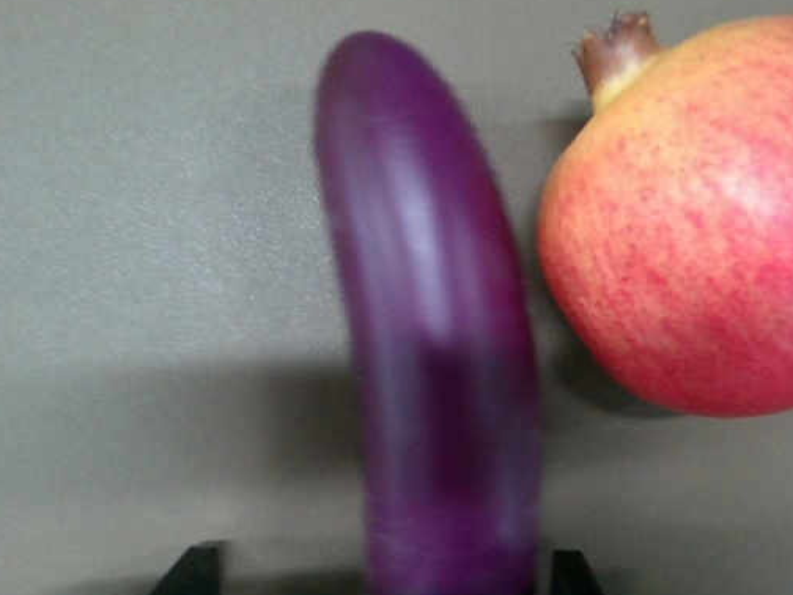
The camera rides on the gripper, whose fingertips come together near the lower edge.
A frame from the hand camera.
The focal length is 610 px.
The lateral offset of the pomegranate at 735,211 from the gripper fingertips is 6.0cm to the right.
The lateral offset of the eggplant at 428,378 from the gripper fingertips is 1.1cm to the right.
